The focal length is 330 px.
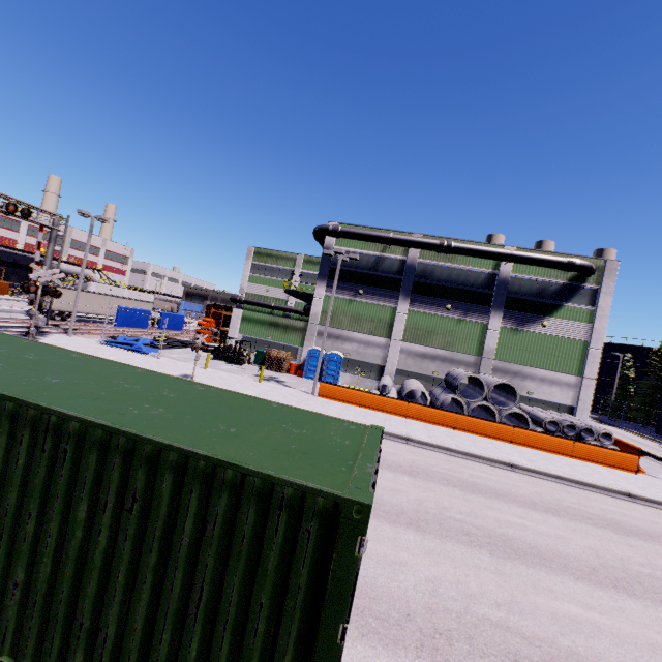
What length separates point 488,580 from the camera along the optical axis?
741 centimetres

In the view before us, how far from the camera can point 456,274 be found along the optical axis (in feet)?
98.4

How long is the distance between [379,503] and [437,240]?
79.2 ft

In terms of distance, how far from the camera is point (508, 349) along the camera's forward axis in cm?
2881

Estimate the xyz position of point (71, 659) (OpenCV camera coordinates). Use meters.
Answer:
(-2.18, 2.76, 2.78)

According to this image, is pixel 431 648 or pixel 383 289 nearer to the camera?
pixel 431 648

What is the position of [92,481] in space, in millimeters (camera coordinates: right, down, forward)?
(-2051, 1295, 2848)

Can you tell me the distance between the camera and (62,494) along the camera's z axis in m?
2.89

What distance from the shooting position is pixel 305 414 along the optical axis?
446 cm

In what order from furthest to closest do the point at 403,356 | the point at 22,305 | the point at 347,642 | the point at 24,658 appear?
the point at 22,305 > the point at 403,356 > the point at 347,642 > the point at 24,658

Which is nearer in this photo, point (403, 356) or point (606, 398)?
point (403, 356)

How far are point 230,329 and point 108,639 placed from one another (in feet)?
105

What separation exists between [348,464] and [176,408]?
199cm

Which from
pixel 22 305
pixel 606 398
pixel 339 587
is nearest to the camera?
pixel 339 587

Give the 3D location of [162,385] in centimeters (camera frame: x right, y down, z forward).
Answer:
(-227, 73, 447)

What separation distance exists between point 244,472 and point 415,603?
19.8 ft

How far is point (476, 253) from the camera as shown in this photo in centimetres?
2809

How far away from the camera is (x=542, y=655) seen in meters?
5.73

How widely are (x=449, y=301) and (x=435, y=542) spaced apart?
24.2 m

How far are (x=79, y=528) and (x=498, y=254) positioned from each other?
30701mm

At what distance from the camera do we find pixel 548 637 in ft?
20.1

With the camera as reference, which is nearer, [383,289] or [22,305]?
[383,289]

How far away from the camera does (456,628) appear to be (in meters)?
5.93
